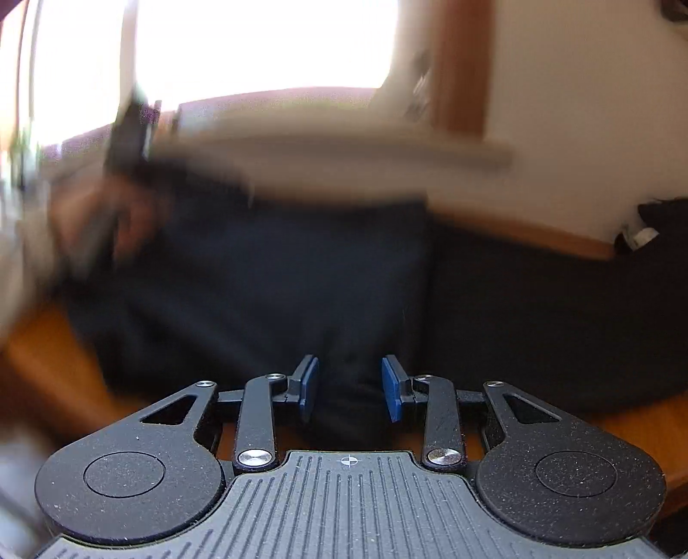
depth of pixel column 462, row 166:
0.418 metres
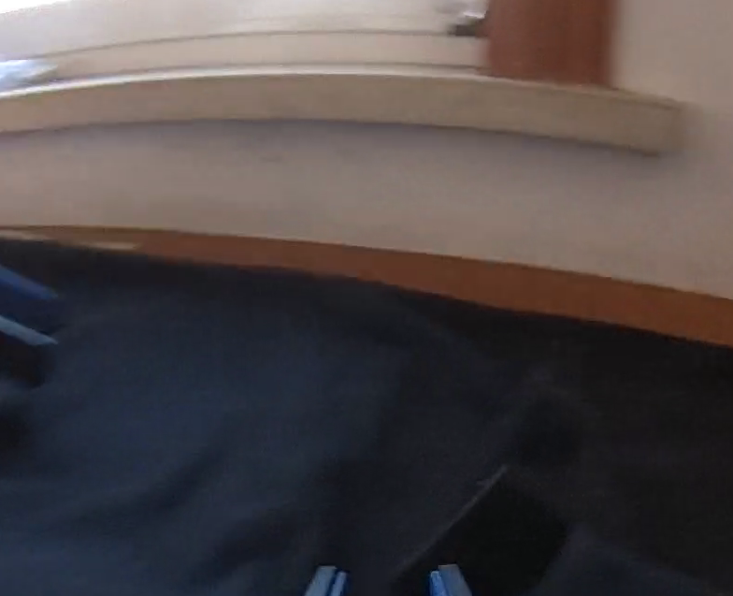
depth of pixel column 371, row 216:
0.457 metres
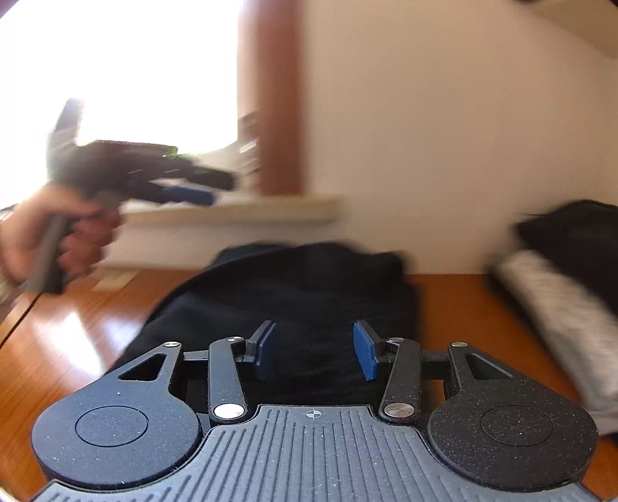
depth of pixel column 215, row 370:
0.076 metres
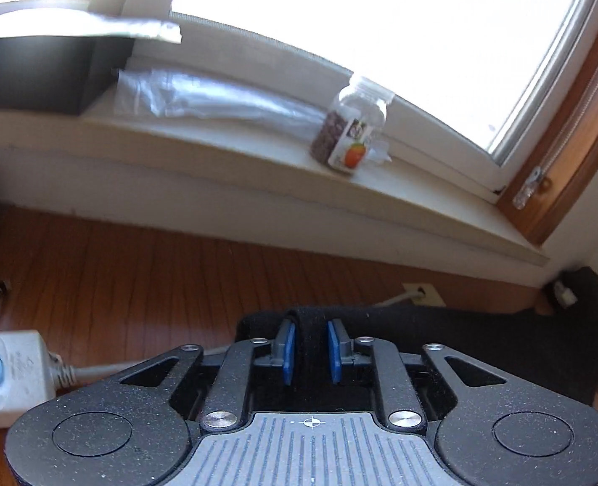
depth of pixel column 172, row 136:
0.190 metres
